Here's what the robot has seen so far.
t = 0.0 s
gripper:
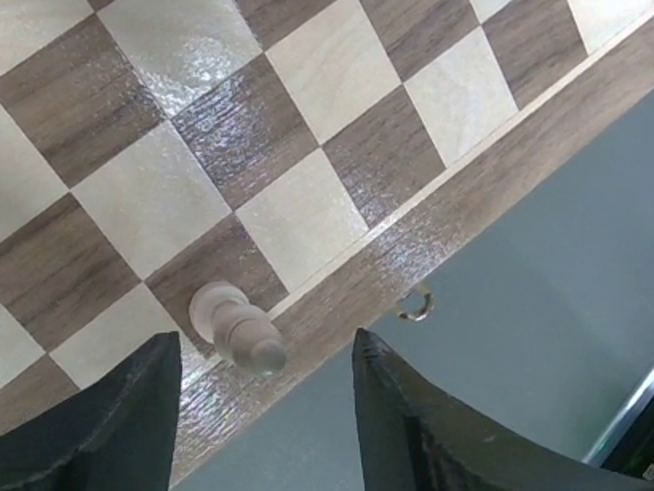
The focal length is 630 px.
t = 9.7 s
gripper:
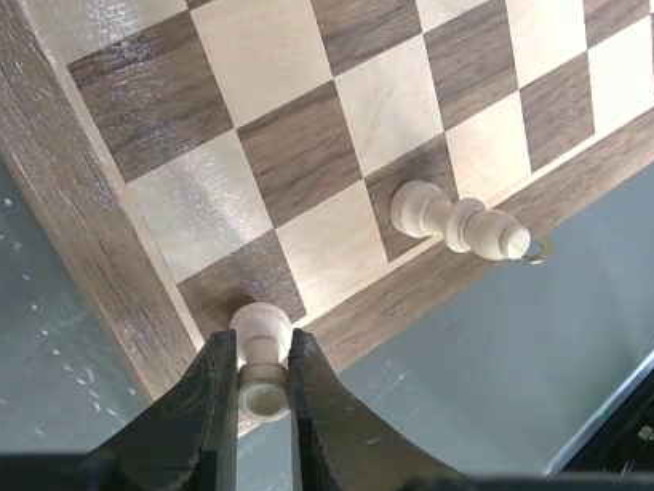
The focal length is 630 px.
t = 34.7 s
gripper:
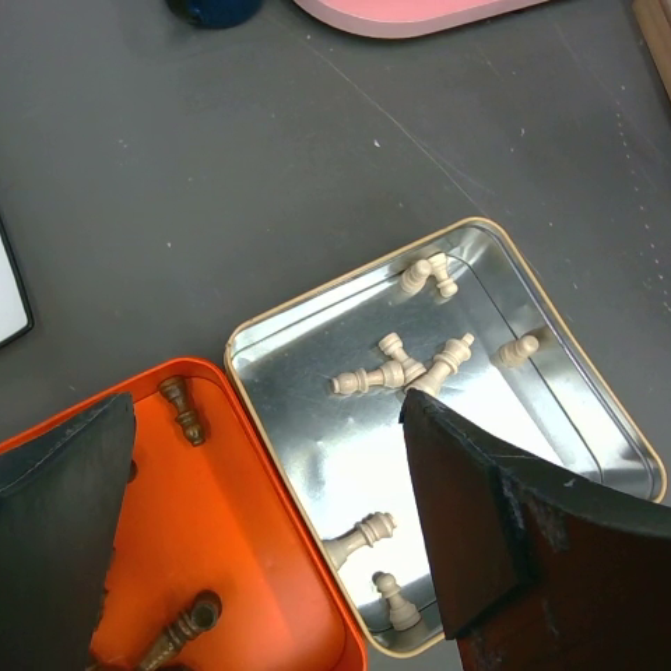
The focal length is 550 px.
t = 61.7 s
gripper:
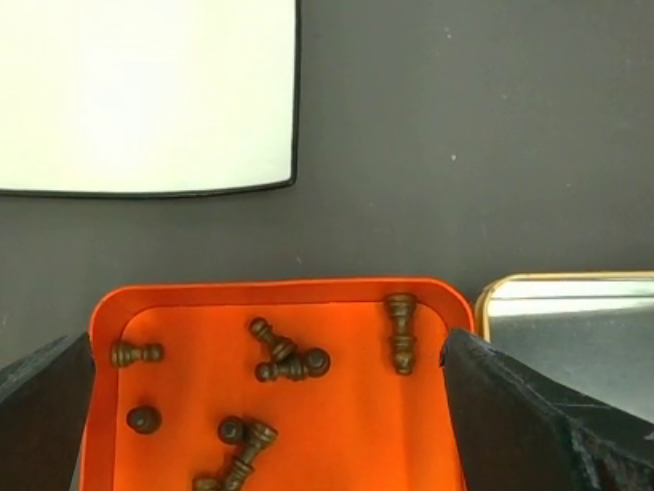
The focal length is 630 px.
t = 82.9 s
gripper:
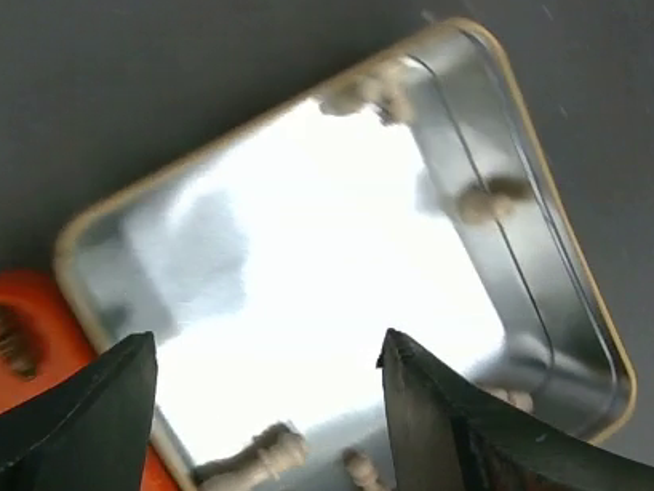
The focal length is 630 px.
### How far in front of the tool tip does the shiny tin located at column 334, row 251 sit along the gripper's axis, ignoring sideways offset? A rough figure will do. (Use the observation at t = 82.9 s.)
11cm.

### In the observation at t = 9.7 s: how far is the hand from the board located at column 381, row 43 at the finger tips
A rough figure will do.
9cm.

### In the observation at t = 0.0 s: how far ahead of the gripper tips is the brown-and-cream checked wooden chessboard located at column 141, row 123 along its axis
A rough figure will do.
5cm.

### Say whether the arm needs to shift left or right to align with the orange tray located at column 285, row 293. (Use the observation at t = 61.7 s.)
Right.

